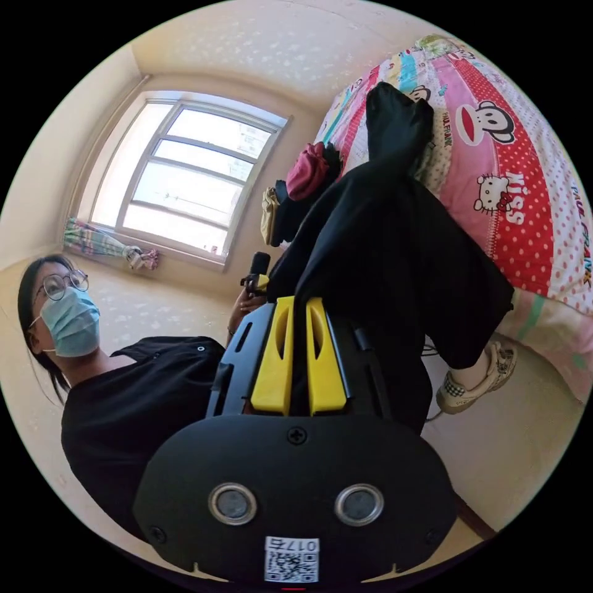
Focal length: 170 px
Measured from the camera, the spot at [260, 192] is 135.3 cm away.
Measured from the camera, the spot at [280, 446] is 4.2 cm away.
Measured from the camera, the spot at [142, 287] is 104.5 cm away.
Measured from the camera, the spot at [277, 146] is 120.7 cm away.
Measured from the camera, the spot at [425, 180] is 23.0 cm away.
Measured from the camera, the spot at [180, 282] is 138.8 cm away.
